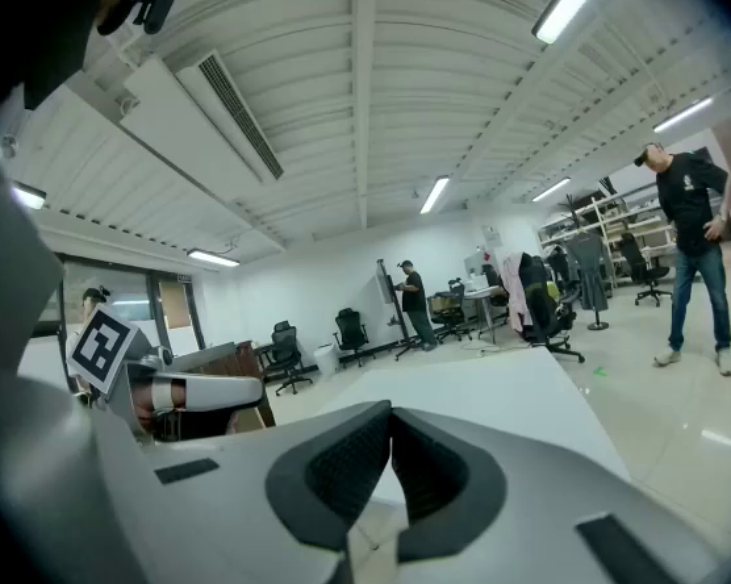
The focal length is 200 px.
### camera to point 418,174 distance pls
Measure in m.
2.8 metres

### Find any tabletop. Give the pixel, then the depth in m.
495,387, 0.5 metres

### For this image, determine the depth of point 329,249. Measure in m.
4.3 metres

